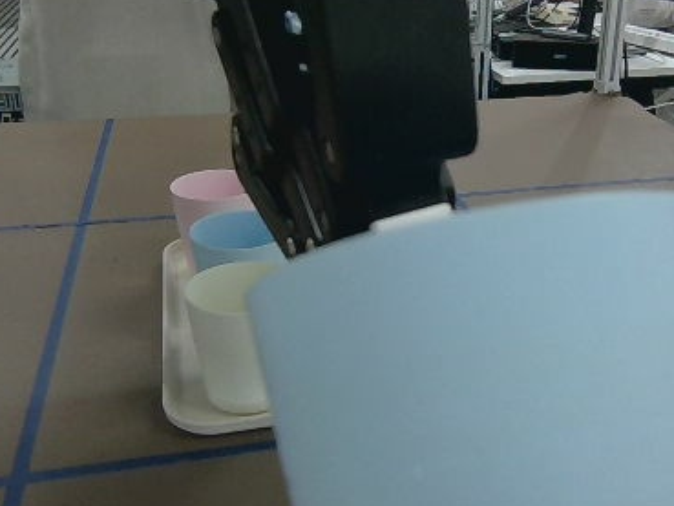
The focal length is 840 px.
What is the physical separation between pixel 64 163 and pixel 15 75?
0.88 meters

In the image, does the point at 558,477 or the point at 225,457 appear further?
the point at 225,457

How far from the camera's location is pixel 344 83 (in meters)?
0.18

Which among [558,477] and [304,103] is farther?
[304,103]

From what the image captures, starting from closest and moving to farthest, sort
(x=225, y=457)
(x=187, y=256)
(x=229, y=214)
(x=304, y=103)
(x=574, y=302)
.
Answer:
(x=574, y=302) → (x=304, y=103) → (x=225, y=457) → (x=229, y=214) → (x=187, y=256)

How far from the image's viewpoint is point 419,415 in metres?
0.13

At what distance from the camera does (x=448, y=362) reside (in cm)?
12.8

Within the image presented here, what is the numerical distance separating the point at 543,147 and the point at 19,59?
119.5 centimetres

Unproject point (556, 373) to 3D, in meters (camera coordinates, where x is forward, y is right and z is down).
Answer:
(0.126, 0.033, 0.018)

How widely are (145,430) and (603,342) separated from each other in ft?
1.60

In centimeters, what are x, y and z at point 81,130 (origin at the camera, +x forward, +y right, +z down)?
(119.5, -35.1, -17.0)

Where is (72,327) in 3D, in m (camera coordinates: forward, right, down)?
(0.700, -0.210, 0.059)

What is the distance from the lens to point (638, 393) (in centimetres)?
12.8

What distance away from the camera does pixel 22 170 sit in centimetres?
104.7

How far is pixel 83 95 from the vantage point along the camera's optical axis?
179.3 centimetres

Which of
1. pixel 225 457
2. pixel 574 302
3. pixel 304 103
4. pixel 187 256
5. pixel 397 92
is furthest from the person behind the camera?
pixel 187 256

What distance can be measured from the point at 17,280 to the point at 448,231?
0.72m

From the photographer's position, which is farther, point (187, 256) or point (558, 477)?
point (187, 256)

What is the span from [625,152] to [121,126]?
0.70 m

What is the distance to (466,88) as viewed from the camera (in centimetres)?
18.9

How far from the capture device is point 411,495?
13.4cm

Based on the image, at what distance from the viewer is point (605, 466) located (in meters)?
0.13

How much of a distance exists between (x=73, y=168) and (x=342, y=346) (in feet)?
3.20
